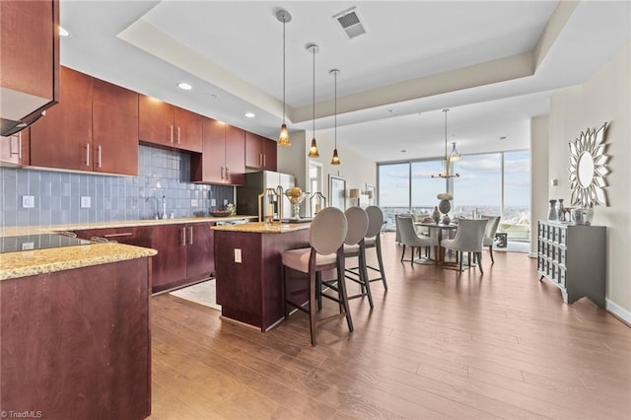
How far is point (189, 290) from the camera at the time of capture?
3.52 m

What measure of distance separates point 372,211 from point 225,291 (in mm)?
2046

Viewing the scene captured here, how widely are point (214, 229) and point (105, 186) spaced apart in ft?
6.04

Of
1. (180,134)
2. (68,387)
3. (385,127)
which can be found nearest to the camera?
(68,387)

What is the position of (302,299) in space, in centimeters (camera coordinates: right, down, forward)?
(-14, 96, 288)

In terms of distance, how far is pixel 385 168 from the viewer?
33.4 ft

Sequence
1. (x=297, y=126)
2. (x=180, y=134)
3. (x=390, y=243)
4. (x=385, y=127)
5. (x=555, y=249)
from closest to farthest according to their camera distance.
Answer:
(x=555, y=249), (x=180, y=134), (x=297, y=126), (x=385, y=127), (x=390, y=243)

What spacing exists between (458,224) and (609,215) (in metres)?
1.66

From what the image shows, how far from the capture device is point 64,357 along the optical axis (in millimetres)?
1032

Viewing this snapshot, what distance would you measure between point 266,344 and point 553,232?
3.64 m

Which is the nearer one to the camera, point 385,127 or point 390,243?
point 385,127

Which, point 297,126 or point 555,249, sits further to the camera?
point 297,126

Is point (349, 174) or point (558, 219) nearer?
point (558, 219)

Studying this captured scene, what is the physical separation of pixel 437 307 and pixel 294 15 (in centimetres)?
321

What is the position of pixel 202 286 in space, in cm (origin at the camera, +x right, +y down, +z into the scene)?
(-155, 105, 368)

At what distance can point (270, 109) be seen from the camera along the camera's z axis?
13.7ft

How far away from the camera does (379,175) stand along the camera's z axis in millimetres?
10305

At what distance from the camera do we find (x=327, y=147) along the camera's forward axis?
264 inches

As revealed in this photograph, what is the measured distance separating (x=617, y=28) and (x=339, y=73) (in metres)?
2.58

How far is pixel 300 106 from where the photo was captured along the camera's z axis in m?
4.65

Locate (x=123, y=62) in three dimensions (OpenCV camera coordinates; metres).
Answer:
(-1.93, -1.48, 2.70)

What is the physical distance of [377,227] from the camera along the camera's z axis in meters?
3.56

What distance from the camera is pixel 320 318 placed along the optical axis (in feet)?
8.34
